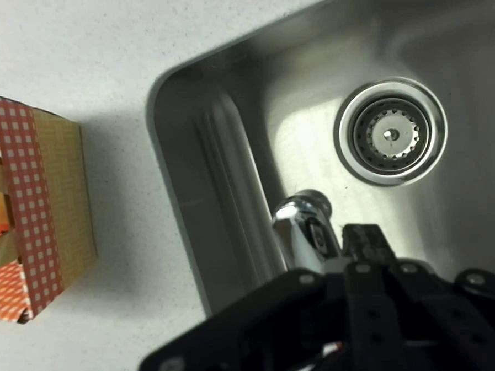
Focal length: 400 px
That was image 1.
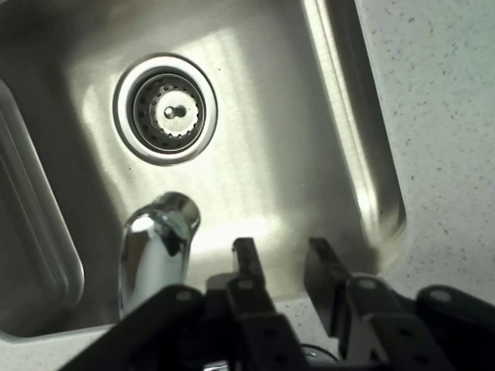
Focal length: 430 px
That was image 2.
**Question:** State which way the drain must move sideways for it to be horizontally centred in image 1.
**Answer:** left

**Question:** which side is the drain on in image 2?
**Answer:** left

